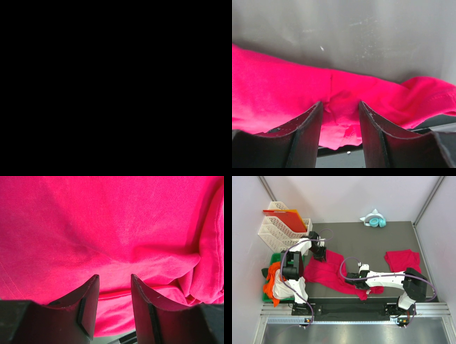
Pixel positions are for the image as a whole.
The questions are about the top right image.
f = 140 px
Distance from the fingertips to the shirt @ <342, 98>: 0.3 inches.
